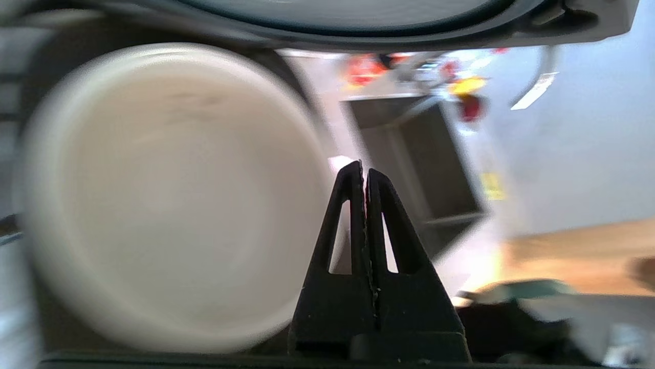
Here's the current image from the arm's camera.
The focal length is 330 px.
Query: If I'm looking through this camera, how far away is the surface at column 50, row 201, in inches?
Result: About 8.0 inches.
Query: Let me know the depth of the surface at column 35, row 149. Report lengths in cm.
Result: About 20.7 centimetres.
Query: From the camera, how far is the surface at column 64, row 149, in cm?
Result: About 21.5 centimetres.
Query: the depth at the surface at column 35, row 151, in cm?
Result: About 20.6 centimetres.
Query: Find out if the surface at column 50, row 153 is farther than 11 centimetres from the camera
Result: Yes.
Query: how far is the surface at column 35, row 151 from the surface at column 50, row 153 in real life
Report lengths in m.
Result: About 0.008 metres.
